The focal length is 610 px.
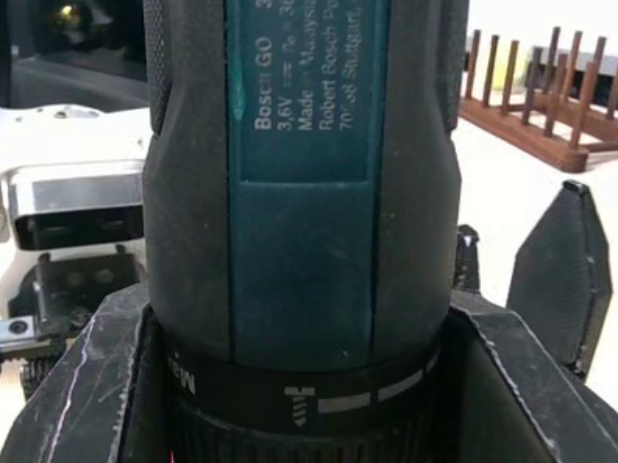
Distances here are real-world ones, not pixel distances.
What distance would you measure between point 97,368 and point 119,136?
0.18m

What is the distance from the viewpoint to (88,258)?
0.642ft

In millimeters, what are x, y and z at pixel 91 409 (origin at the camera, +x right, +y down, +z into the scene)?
(-22, 18, 60)

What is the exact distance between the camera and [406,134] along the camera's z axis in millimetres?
63

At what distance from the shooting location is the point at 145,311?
0.07m

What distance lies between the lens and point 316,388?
0.221 ft

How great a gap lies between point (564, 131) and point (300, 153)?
66.1 centimetres

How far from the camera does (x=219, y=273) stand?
6.4cm

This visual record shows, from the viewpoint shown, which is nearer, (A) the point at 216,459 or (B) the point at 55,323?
(A) the point at 216,459

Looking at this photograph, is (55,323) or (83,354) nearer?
(83,354)

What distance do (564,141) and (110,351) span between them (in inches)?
23.06

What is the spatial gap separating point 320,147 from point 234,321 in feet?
0.07

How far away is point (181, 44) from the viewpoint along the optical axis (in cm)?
6.0

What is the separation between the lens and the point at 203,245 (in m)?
0.06

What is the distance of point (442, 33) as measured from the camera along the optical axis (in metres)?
0.06

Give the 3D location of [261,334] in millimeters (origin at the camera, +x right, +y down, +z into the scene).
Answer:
(-5, 11, 66)

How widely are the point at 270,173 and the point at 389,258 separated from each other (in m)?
0.01

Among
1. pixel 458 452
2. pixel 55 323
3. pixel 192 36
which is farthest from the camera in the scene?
pixel 55 323

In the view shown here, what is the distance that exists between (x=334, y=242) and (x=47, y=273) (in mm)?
153

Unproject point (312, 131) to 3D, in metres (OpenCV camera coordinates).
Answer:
(0.000, -0.010, 0.061)

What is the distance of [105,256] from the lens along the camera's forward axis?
7.71 inches

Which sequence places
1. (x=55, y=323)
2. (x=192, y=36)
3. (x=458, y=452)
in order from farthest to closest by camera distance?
(x=55, y=323), (x=458, y=452), (x=192, y=36)

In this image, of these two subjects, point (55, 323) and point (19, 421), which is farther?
point (55, 323)
